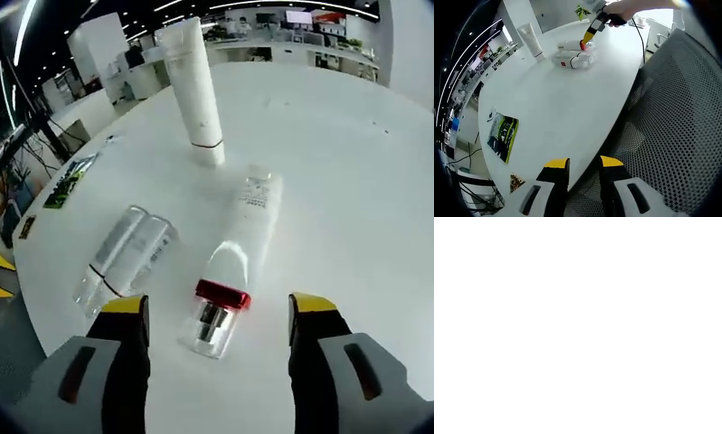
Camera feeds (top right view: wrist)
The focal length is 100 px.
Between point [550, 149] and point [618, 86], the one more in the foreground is point [550, 149].
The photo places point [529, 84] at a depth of 26 cm.
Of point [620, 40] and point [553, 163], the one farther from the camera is point [620, 40].
